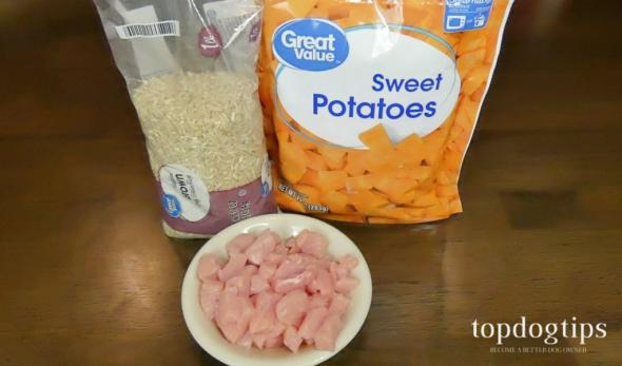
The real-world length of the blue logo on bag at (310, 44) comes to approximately 6 cm.
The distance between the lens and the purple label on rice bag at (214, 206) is 80 cm.
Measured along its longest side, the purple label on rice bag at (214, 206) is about 10 cm.
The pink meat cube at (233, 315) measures 3 cm across.
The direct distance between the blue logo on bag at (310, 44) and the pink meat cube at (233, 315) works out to 22 cm.
